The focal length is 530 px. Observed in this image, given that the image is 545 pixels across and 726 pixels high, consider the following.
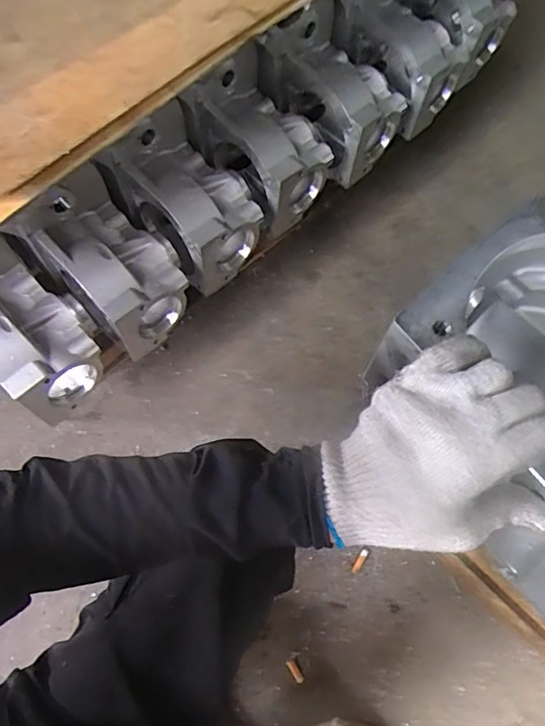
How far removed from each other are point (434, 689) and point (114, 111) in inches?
36.72

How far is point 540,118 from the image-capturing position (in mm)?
1249

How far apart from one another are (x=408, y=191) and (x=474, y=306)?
0.813 meters

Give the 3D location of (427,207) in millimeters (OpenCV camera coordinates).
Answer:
(329, -317, 1177)

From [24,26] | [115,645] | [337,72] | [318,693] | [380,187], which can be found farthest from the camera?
[380,187]

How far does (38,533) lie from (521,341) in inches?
15.40

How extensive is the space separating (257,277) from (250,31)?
49.0cm

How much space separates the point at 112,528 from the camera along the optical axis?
31.1cm

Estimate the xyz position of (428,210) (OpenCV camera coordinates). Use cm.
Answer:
(33.2, -31.2, 117.9)

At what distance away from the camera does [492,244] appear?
0.352 meters

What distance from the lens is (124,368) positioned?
1.032m

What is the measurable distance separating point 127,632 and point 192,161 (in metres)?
0.699

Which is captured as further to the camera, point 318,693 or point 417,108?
point 417,108

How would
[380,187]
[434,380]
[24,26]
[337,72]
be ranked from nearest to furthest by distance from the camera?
[434,380]
[24,26]
[337,72]
[380,187]

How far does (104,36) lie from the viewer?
0.646 meters

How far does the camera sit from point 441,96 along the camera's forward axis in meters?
0.985

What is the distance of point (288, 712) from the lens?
2.568 feet

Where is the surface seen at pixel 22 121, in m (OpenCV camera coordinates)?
(-0.261, -0.246, 0.596)

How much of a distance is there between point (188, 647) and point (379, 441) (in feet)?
1.008

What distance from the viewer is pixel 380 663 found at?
32.16 inches

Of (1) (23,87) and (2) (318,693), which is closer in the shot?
(1) (23,87)

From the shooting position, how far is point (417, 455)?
0.283 m

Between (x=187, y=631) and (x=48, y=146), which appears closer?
(x=187, y=631)
